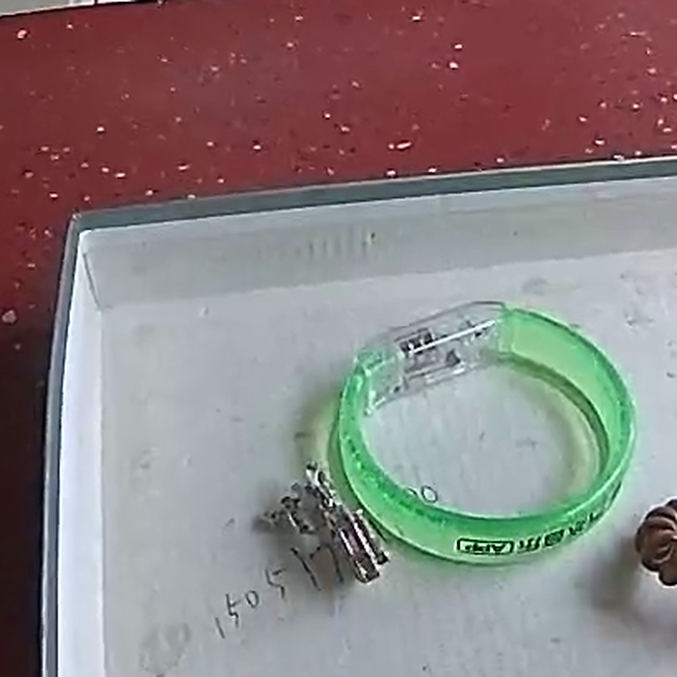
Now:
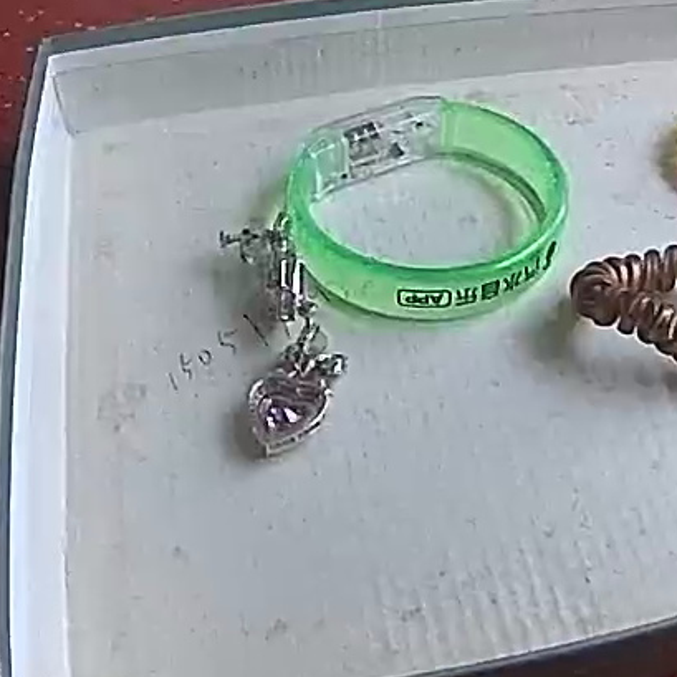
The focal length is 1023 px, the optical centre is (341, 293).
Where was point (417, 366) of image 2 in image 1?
[474, 617]
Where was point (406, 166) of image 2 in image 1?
[462, 376]
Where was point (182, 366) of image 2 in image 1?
[229, 608]
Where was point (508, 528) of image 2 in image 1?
out of view
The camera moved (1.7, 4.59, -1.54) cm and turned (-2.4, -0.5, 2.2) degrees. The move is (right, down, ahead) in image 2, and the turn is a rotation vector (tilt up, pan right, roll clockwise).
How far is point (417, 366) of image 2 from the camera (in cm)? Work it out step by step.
Same point in image 1: (474, 617)
Lens distortion: too large to triangulate
Depth by eye ≈ 24.3 cm
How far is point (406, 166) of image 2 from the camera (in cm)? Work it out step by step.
Same point in image 1: (462, 376)
Lens distortion: small
Corrected for the turn = (462, 376) rotated by (2.4, 0.5, -2.2) degrees = (473, 328)
Disparity in y = 328 - 166 = 162 px
Pixels from centre = 328 - 293 = 35 px
Depth = (focal length × move down - pixels from centre × move ahead) / disparity = (1023 × 4.59 - 35 × (-1.54)) / 162 = (4695.57 - (-53.9)) / 162 = 4749.47 / 162 = 29.3 cm
